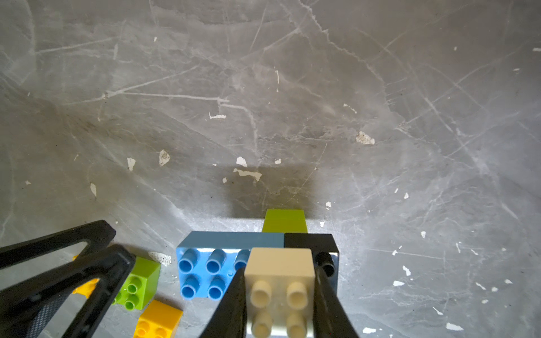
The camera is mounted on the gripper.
**do i go right to grab the lime green brick near 137,290?**
no

**do i go right to grab the yellow lego brick near 158,320?**
no

**do i go right to grab the blue brick near 211,252?**
no

**Ignoring left-right and up-down, how far ahead of the fingers along the tool axis is the lime green brick near 137,290?**
approximately 37 mm

**how far do I still have to push forward to be even with the yellow lego brick near 158,320**
approximately 33 mm

**Please tell me how far I should go up or down in the gripper frame to center on the lime green brick near 137,290.**
69 mm down

**Tell me whether the yellow lego brick near 158,320 is above or below the gripper axis in the wrist view, and how far.**
104 mm down

